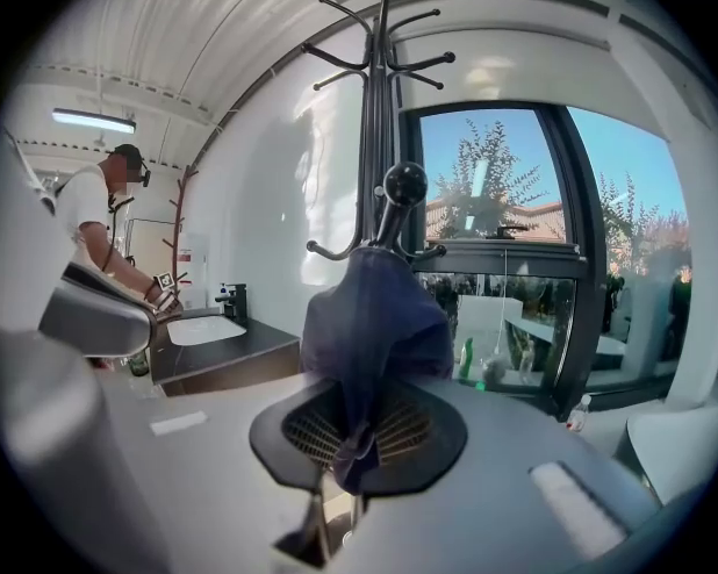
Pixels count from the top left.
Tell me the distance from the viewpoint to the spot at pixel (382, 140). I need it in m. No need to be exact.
0.18
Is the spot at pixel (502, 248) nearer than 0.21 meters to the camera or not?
no
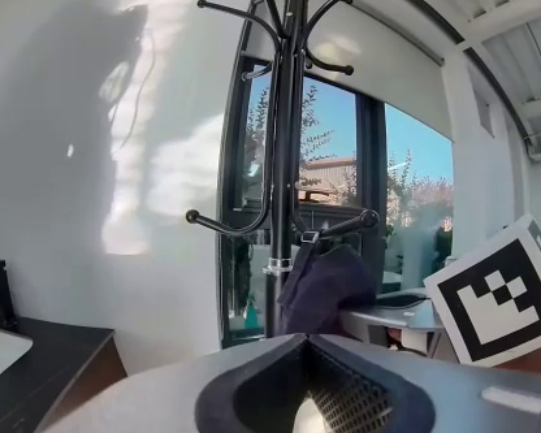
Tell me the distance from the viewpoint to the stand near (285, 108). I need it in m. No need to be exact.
0.29
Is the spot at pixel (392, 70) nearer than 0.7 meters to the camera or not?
no
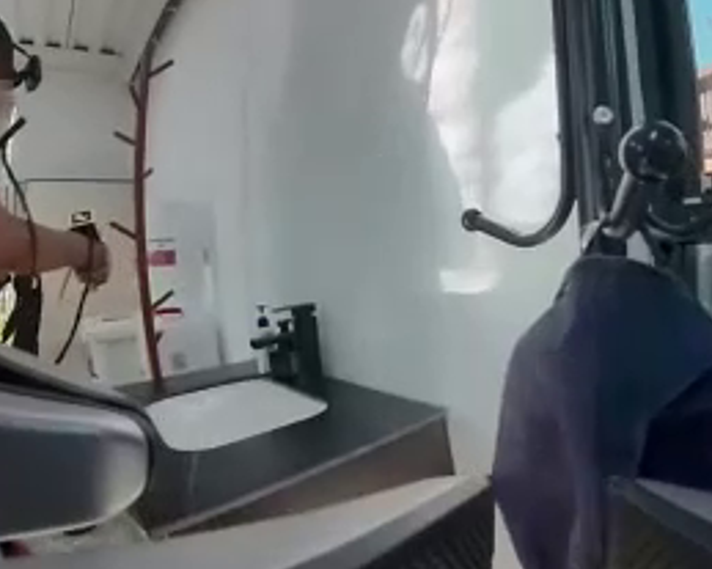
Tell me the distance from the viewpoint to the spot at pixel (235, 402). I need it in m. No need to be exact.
0.91
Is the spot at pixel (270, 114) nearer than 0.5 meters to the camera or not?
no
